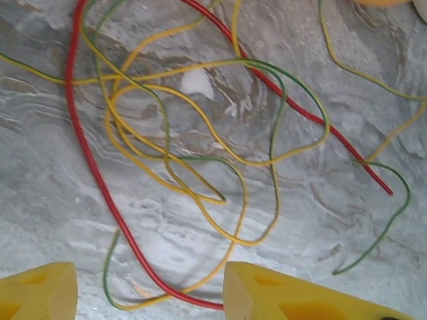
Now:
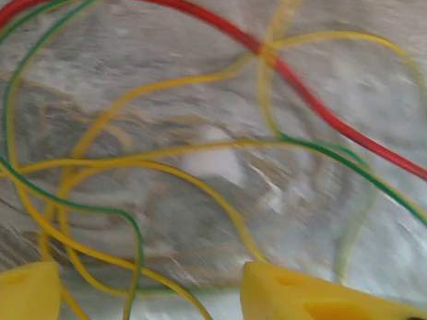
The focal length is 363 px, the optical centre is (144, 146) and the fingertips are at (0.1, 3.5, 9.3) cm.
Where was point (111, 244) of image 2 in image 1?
[144, 127]
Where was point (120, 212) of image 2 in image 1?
[148, 109]
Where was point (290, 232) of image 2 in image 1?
[242, 129]
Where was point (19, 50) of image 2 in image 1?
[93, 15]
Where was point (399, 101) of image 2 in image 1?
[300, 56]
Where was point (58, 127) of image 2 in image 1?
[113, 59]
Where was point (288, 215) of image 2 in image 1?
[240, 119]
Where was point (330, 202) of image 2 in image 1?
[263, 112]
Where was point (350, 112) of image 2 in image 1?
[272, 60]
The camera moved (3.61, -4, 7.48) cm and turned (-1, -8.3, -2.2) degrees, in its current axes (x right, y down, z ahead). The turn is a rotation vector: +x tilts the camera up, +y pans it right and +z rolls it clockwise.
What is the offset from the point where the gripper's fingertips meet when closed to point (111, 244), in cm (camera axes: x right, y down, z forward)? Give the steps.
Same point in image 1: (144, 127)
Lens distortion: small
Without the rotation = (144, 127) rotated by (1, 8.3, 2.2) degrees = (198, 121)
Shift in y = 121 - 244 = -123 px
Pixels from centre = 121 - 146 = -25 px
Depth = (focal length * move down - pixels from centre * move ahead) / shift = (363 * (-4) - (-25) * 7.48) / (-123) = (-1452 - (-187)) / (-123) = -1265 / (-123) = 10.3 cm
Right of the camera = (x - centre x) * depth / focal length = (111 - 144) * 10.3 / 363 = -0.9 cm
Down from the camera = (y - centre y) * depth / focal length = (244 - 146) * 10.3 / 363 = 2.8 cm
Offset = (right, down, depth) - fingertips = (-0.9, 2.8, 10.3) - (0.1, 3.5, 9.3) = (-1.0, -0.7, 1.0) cm
Between the fingers? maybe
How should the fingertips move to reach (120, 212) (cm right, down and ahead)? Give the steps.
Same point in image 1: (148, 109)
Lens distortion: small
Without the rotation = (148, 109) rotated by (1, 8.3, 2.2) degrees = (203, 103)
Shift in y = 103 - 212 = -109 px
Pixels from centre = 103 - 146 = -43 px
Depth = (focal length * move down - pixels from centre * move ahead) / shift = (363 * (-4) - (-43) * 7.48) / (-109) = (-1452 - (-321.64)) / (-109) = -1130.36 / (-109) = 10.4 cm
Right of the camera = (x - centre x) * depth / focal length = (120 - 144) * 10.4 / 363 = -0.7 cm
Down from the camera = (y - centre y) * depth / focal length = (212 - 146) * 10.4 / 363 = 1.9 cm
Offset = (right, down, depth) - fingertips = (-0.7, 1.9, 10.4) - (0.1, 3.5, 9.3) = (-0.8, -1.6, 1.1) cm
Between the fingers? no
